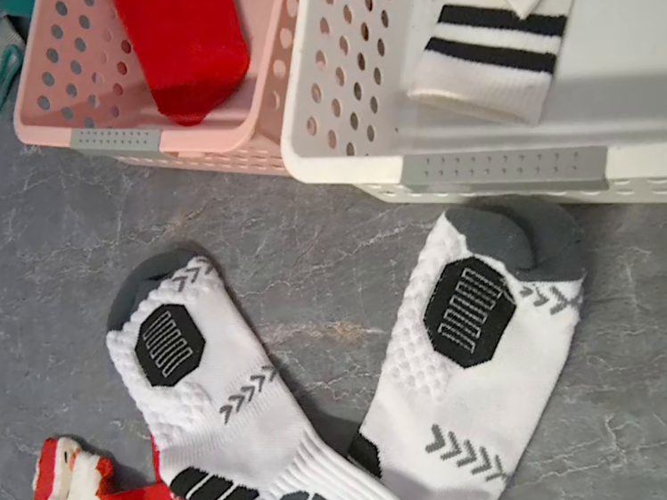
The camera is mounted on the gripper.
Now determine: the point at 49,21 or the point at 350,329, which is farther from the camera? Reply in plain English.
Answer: The more distant is the point at 49,21.
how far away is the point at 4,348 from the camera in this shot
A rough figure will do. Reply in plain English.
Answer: Depth: 53 cm.
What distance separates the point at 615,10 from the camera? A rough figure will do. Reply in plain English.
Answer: 29 cm from the camera.
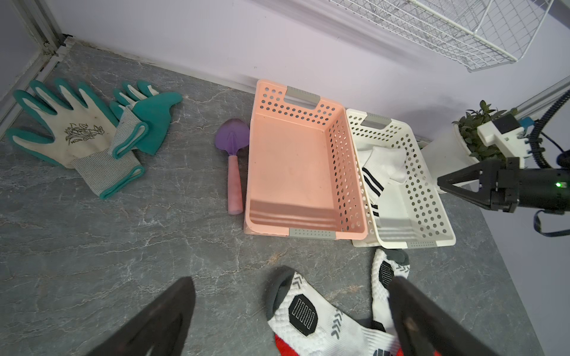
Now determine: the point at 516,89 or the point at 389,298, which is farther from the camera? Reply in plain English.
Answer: The more distant is the point at 516,89.
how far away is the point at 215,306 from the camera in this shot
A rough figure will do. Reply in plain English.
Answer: Depth: 30 cm.
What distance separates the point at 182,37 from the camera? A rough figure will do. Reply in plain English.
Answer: 43 cm from the camera.
